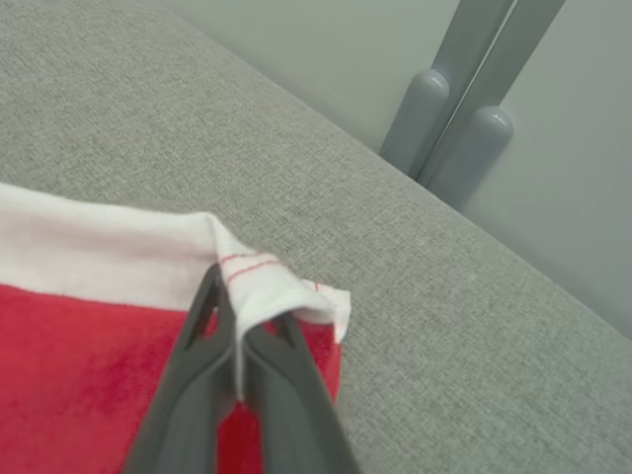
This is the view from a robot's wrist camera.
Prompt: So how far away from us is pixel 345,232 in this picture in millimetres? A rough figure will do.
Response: 190mm.

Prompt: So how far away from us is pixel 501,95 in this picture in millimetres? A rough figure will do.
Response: 434mm.

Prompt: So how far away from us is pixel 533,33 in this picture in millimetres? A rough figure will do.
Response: 393mm.

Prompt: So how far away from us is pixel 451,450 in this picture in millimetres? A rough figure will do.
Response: 157mm.

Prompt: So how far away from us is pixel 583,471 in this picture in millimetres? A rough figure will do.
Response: 168mm.

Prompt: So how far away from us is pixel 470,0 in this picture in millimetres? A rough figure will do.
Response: 405mm.

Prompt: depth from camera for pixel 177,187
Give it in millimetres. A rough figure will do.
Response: 186mm.

